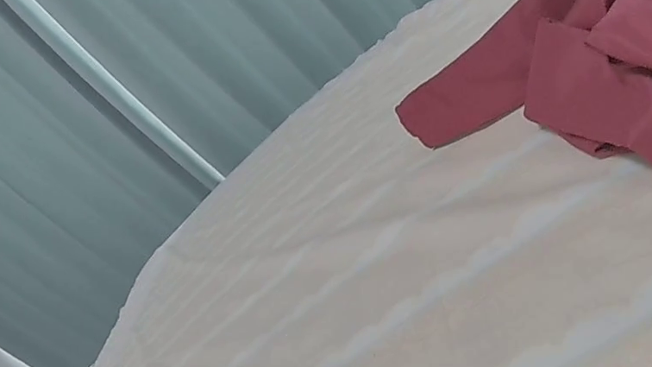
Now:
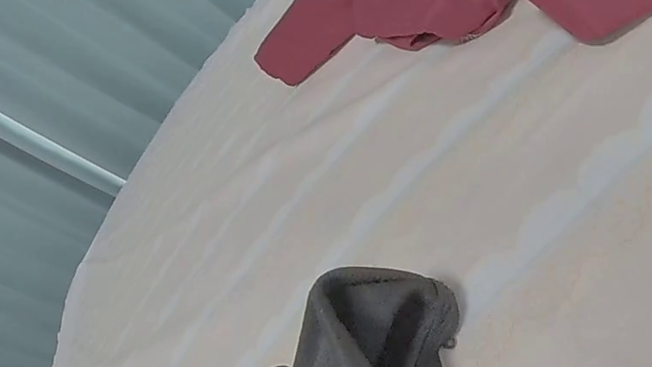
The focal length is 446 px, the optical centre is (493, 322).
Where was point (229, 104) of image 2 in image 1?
[349, 141]
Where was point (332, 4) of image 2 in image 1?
[499, 72]
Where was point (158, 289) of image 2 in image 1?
[235, 324]
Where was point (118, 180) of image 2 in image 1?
[213, 171]
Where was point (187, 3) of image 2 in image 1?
[320, 20]
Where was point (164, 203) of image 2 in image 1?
[259, 224]
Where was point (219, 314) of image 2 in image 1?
out of view
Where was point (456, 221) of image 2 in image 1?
out of view
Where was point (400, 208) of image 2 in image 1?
out of view
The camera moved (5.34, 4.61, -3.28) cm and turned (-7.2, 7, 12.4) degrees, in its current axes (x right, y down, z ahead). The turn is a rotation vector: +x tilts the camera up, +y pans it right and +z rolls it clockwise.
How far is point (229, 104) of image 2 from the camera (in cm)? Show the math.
In image 1: (349, 141)
Lens distortion: too large to triangulate
Estimated depth ≈ 48.5 cm
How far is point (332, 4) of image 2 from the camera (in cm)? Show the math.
In image 1: (499, 72)
Lens distortion: too large to triangulate
Estimated depth ≈ 28.8 cm
